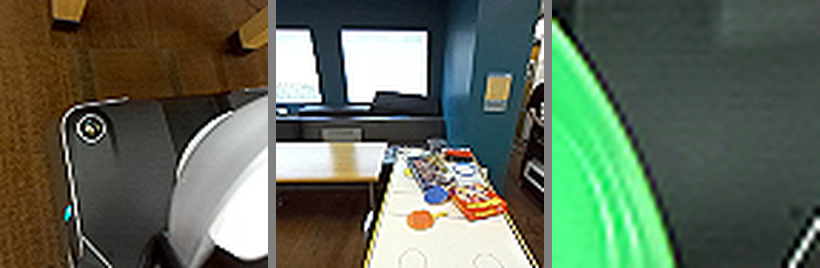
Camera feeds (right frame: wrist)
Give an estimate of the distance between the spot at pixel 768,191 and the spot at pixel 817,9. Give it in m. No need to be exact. 0.14
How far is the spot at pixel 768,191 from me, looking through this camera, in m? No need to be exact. 0.43
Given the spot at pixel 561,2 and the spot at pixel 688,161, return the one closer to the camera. spot at pixel 688,161
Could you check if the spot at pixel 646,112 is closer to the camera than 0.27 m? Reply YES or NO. NO.
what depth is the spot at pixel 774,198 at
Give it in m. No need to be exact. 0.43
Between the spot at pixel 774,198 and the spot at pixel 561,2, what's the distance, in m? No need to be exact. 0.27
